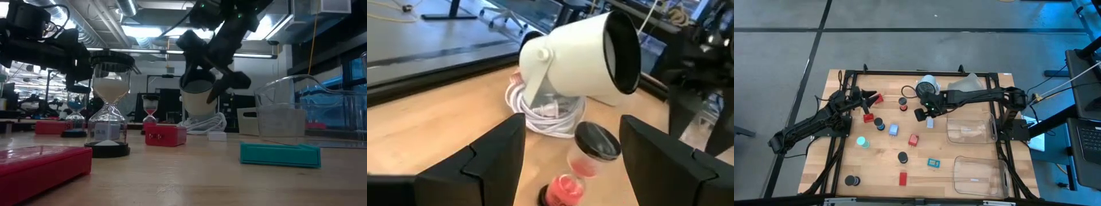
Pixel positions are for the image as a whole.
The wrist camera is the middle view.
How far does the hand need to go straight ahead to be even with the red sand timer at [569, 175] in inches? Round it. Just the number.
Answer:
5
